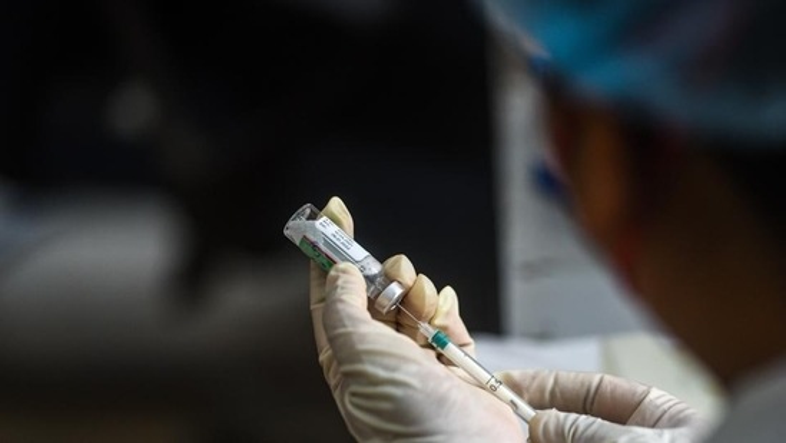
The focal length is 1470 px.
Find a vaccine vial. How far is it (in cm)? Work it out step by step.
Position in the image: (341, 251)
Opposite edges: (292, 215), (400, 300)
Span in the image = √((400 − 292)² + (300 − 215)²) = 137 px
Physical span ≈ 5.2 cm
Distance = focal length × physical span / span in the image = 1470 × 5.2 / 137 = 55.8 cm
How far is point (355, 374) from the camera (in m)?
0.526
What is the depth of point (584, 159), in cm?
39.7
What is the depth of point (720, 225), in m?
0.385
